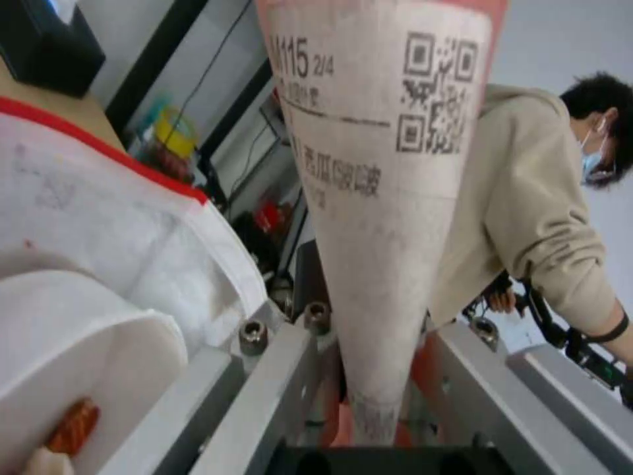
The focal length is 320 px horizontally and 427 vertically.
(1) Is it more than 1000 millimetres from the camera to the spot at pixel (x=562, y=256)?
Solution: No
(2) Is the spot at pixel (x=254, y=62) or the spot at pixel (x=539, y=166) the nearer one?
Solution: The spot at pixel (x=539, y=166)
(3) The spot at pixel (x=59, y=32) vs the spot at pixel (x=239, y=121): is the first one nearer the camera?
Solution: Yes
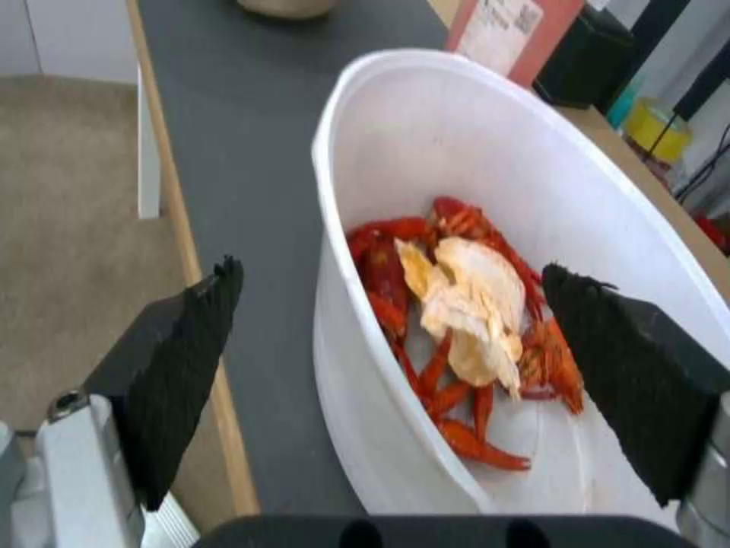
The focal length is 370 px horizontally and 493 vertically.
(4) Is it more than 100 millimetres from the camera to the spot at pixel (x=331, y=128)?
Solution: Yes
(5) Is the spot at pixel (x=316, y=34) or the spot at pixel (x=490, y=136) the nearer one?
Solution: The spot at pixel (x=490, y=136)
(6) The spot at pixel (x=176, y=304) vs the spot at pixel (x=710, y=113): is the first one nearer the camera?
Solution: Yes
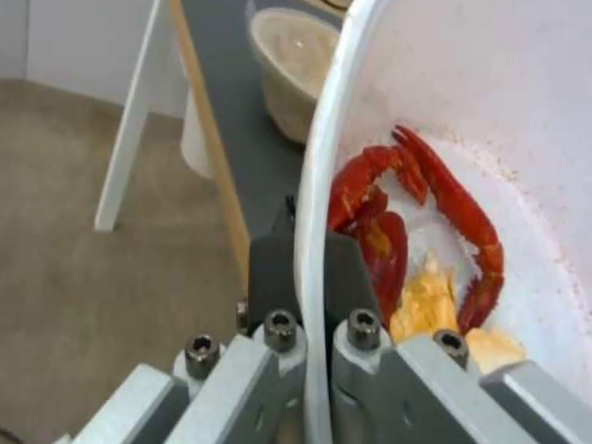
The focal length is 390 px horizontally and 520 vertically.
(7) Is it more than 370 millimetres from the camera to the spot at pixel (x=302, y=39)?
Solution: Yes
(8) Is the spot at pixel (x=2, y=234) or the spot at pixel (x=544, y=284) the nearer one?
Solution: The spot at pixel (x=544, y=284)
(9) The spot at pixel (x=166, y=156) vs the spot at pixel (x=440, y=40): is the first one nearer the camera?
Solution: No
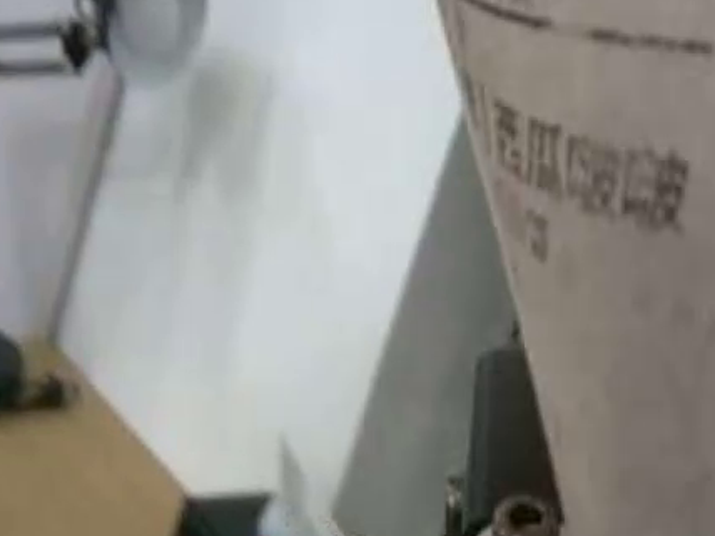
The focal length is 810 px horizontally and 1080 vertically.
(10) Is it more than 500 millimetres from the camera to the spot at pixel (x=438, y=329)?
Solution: Yes
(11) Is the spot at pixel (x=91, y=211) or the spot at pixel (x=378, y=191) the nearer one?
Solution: The spot at pixel (x=378, y=191)
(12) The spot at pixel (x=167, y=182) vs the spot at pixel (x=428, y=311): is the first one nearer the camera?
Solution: No
